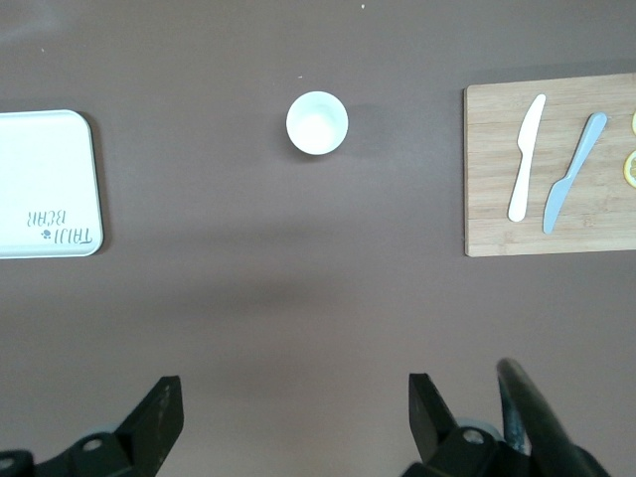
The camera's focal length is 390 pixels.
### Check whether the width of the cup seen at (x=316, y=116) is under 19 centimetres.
Yep.

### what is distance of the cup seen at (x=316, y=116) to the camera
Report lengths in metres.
Looks like 0.526 metres.

